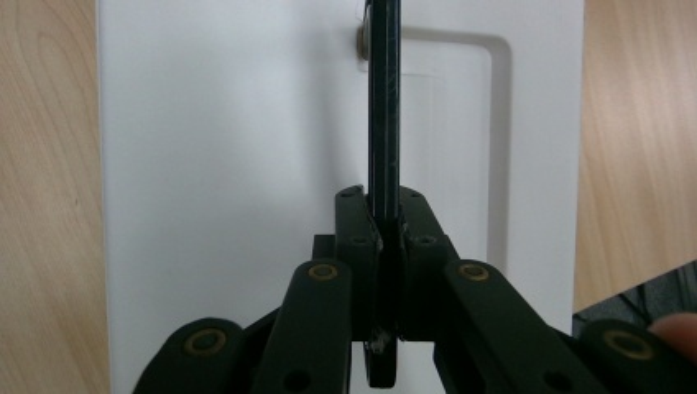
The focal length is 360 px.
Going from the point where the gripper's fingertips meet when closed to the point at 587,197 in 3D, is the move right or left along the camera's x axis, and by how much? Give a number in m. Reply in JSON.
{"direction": "right", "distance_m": 0.154}

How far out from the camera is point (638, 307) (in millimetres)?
1043

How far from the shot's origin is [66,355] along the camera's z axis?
0.186 m

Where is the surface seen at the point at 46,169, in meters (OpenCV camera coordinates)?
(-0.151, -0.013, 0.178)

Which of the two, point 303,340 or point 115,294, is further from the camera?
point 115,294

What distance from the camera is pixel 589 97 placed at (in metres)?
0.235

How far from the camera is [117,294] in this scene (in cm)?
17.9

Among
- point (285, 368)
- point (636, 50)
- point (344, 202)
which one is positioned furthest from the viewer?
point (636, 50)

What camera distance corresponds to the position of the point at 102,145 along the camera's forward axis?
7.16 inches

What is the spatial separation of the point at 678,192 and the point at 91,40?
382mm

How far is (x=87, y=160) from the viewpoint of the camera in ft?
0.595

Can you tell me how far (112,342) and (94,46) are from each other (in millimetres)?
152

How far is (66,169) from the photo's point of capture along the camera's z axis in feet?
0.590

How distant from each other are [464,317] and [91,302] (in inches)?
7.95

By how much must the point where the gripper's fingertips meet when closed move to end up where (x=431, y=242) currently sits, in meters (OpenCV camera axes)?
(0.010, 0.004, -0.033)

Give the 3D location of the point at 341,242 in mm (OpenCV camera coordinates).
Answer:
(-1, 10, 79)

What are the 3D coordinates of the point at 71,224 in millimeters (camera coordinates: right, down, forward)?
(-142, 14, 182)

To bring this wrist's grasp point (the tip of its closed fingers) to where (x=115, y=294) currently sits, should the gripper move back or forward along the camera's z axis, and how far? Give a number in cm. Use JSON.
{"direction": "forward", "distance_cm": 6.6}

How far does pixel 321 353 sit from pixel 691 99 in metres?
0.329

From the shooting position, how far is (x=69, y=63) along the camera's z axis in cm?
17.7

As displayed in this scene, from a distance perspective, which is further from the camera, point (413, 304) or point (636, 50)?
point (636, 50)

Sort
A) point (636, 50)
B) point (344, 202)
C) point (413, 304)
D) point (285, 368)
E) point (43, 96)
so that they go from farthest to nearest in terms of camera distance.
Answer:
point (636, 50)
point (43, 96)
point (344, 202)
point (413, 304)
point (285, 368)

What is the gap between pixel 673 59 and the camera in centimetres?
24.5

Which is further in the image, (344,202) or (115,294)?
(115,294)

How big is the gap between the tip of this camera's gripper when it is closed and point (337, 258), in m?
0.036

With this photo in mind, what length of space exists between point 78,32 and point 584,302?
0.343 metres

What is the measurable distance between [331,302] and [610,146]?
0.259m
